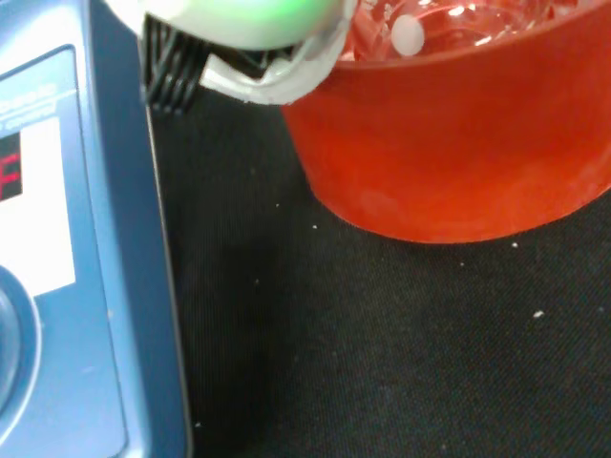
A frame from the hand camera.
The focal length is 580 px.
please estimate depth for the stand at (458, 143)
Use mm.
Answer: around 119mm
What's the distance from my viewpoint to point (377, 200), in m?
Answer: around 0.139m
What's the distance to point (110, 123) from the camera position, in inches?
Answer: around 5.0in
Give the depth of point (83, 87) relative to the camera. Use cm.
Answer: around 12.7cm
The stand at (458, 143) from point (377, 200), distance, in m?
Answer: around 0.027m
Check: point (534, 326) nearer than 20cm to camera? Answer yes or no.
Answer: yes
